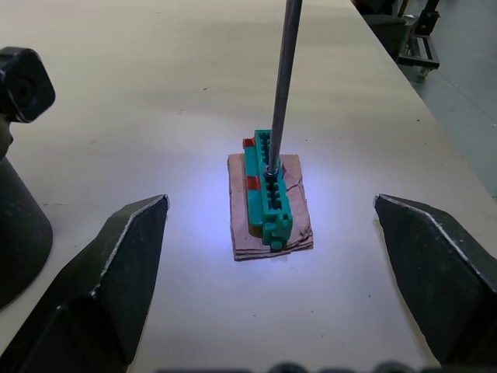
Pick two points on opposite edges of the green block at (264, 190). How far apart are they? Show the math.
Physical size: about 1.3 cm
Edge pixels: (246, 194), (285, 186)
Apparent size = sqrt((285 - 246)^2 + (194 - 186)^2) = 40 px
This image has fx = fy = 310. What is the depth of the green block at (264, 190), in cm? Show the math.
Depth = focal length * physical size / apparent size = 310 * 1.3 / 40 = 10.1 cm
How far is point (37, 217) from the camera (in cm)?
9.3
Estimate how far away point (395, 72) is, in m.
0.20
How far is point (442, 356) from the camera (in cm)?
6.8
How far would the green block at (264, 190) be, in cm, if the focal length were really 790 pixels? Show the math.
Depth = focal length * physical size / apparent size = 790 * 1.3 / 40 = 25.7 cm
